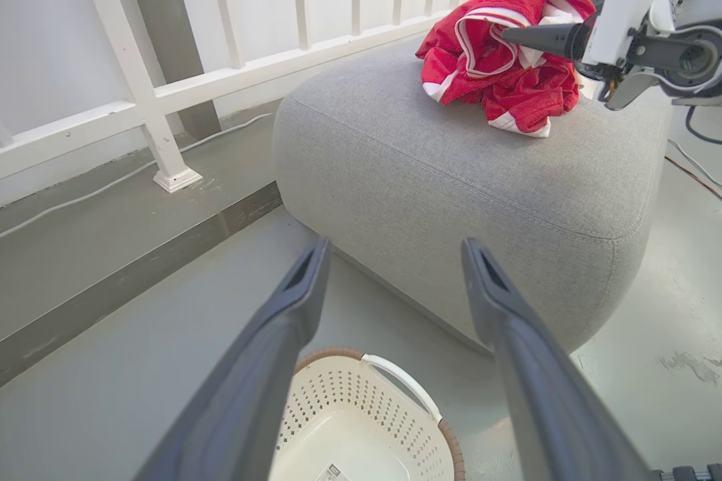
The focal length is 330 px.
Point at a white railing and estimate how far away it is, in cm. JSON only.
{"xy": [157, 100], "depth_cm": 57.4}
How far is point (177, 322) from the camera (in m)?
0.550
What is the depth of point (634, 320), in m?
0.629
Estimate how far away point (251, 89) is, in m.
0.922
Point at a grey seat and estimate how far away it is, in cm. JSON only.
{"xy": [464, 188], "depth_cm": 36.7}
